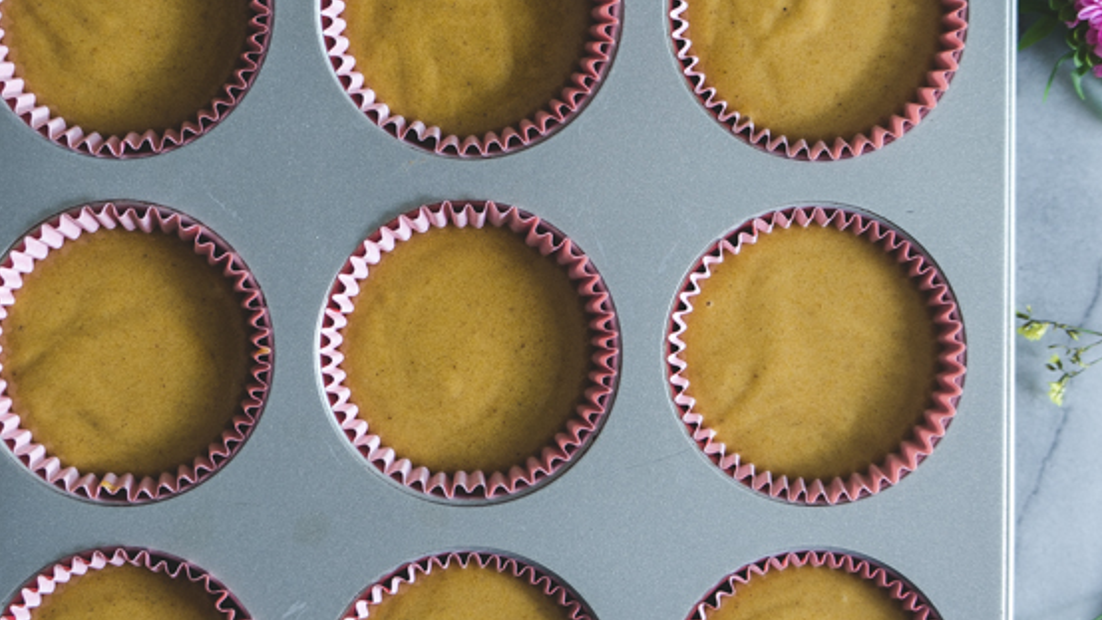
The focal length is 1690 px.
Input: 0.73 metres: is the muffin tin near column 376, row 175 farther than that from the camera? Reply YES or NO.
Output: NO.
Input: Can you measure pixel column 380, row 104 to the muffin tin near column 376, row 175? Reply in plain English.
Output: 0.017 metres or so.
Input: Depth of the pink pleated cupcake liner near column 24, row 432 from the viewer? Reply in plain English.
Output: It's about 0.398 metres away.
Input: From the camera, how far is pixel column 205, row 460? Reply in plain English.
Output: Depth: 0.398 metres.
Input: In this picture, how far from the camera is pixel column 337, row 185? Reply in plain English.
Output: Somewhere near 0.394 metres.
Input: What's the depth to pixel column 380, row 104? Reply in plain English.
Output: That's 0.398 metres.
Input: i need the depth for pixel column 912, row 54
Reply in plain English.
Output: I'd estimate 0.401 metres.
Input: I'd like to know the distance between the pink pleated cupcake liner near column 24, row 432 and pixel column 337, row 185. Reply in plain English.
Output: I get 0.094 metres.
